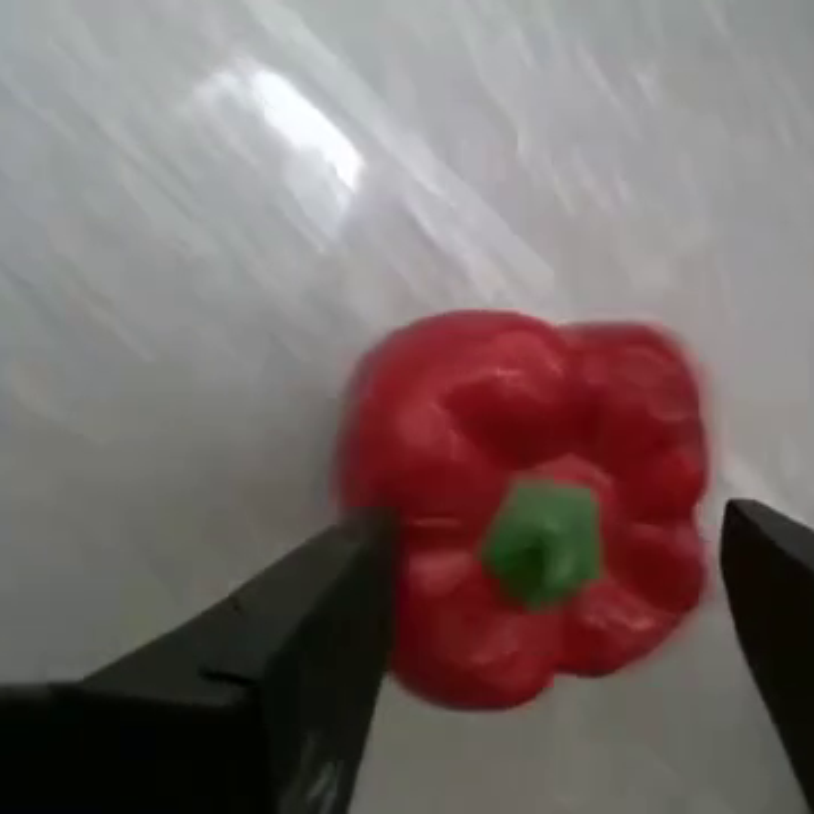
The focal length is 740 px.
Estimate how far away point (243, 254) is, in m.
0.169
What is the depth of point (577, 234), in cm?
18.9
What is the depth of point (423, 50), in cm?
17.5
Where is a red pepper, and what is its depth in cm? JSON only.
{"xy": [527, 507], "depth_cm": 11.4}
